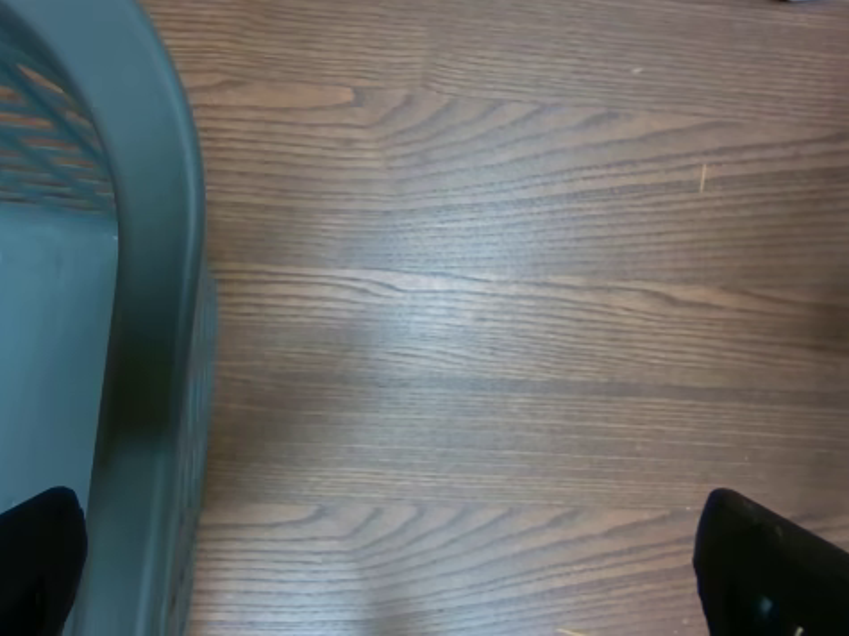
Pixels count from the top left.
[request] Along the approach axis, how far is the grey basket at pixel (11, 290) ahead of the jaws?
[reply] 25.9cm
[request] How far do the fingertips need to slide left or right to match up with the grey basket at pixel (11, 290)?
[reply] left by 23.1cm
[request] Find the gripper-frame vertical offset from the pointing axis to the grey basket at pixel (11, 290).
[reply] down by 7.2cm
